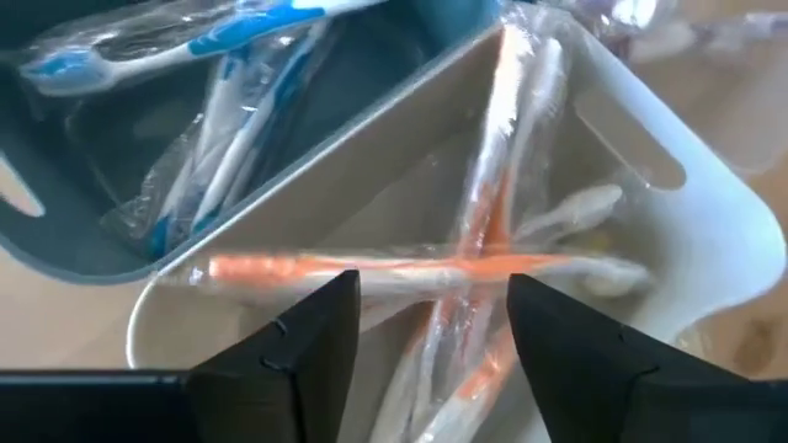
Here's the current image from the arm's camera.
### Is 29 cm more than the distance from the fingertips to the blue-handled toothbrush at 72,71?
yes

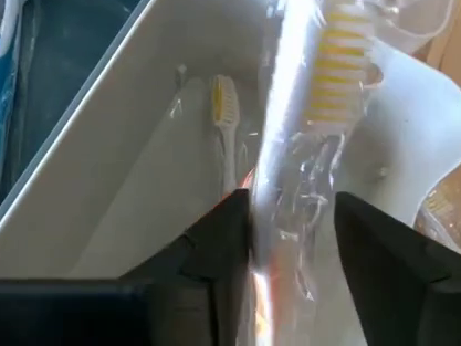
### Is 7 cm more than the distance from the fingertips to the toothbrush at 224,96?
no

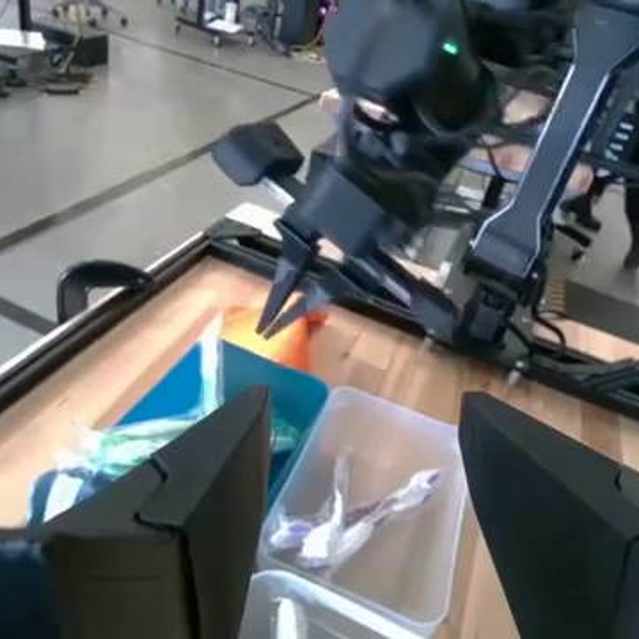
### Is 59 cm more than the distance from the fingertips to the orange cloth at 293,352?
yes

